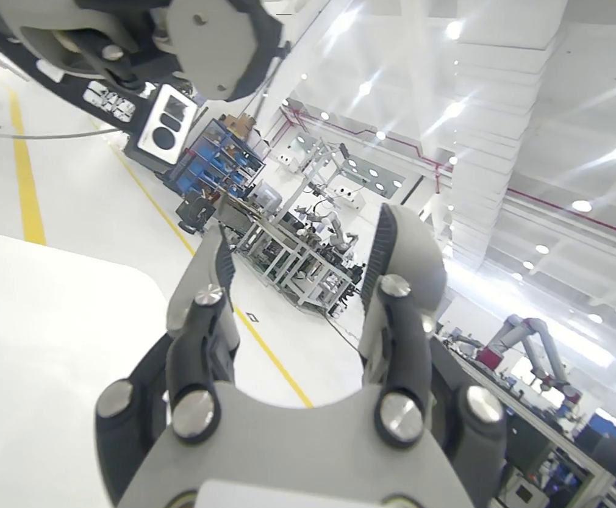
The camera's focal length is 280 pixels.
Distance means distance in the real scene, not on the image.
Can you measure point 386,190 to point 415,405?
approx. 710 centimetres
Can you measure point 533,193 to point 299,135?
approx. 484 centimetres
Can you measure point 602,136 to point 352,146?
approx. 423 centimetres
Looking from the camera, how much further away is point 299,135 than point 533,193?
approx. 129 centimetres
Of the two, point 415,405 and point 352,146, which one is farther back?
point 352,146
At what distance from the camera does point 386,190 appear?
approx. 669 centimetres
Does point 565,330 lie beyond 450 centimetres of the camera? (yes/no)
yes
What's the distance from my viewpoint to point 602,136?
approx. 341 centimetres
